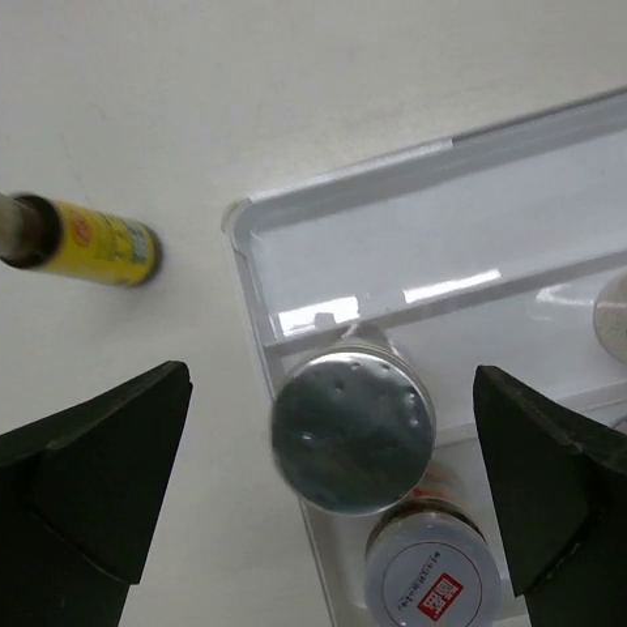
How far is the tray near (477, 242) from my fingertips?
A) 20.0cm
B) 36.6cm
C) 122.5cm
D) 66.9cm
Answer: A
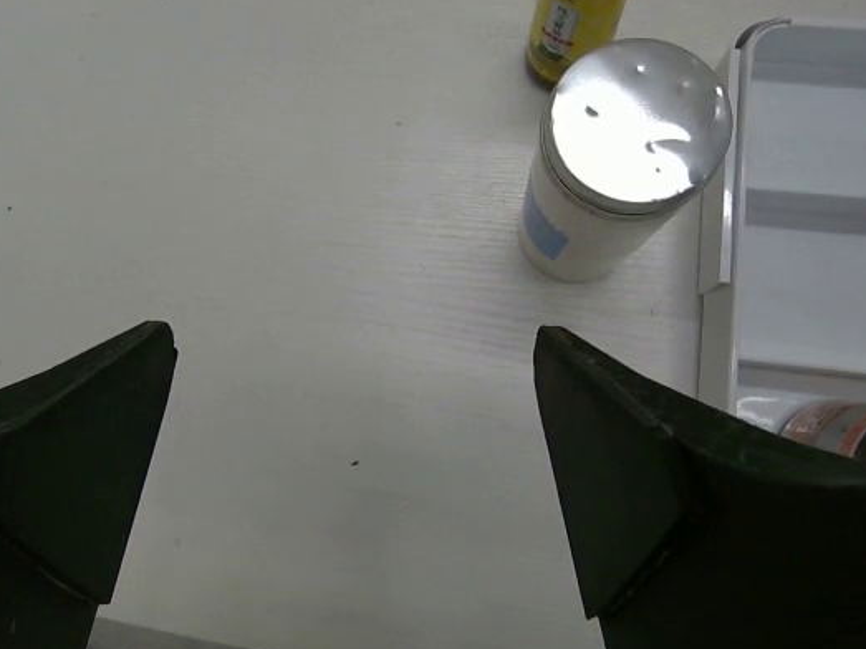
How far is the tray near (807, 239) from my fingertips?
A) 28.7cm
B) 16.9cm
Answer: A
